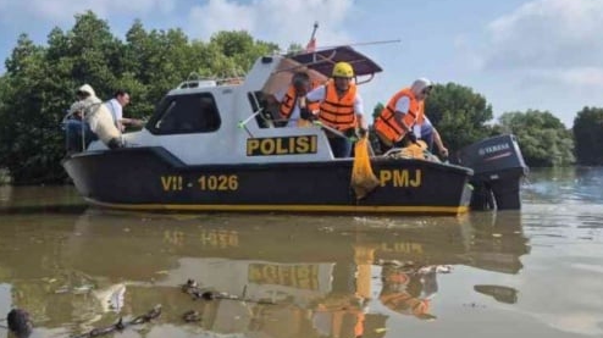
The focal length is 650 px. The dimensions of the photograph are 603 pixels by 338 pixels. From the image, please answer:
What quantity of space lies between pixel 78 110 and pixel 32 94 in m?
16.9

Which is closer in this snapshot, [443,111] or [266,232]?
[266,232]

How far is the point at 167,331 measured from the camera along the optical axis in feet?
10.5

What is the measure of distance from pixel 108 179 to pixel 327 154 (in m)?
3.73

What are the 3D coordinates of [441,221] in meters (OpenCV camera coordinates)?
(1.71, 0.64, 7.94)

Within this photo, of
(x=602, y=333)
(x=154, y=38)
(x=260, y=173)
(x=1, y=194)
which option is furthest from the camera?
(x=154, y=38)

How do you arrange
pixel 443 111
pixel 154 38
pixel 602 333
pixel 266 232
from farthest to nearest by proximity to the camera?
pixel 443 111
pixel 154 38
pixel 266 232
pixel 602 333

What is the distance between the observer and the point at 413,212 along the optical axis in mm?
8546

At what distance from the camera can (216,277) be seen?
179 inches

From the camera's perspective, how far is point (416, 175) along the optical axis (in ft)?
27.8

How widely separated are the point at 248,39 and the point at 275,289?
1372 inches

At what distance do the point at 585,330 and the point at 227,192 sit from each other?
22.3ft

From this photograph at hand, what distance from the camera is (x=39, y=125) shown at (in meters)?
26.2

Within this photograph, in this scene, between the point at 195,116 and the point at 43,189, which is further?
the point at 43,189

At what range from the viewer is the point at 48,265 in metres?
5.15

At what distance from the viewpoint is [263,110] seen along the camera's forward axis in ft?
31.8

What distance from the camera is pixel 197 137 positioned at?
9771 mm

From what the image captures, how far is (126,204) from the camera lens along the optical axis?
401 inches

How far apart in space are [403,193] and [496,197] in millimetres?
1717

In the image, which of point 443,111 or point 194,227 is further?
point 443,111

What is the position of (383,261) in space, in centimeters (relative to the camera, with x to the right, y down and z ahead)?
(64, 72, 502)

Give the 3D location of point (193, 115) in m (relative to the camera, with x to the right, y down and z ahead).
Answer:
(-1.64, -0.82, 9.92)

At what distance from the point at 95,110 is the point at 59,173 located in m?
17.0
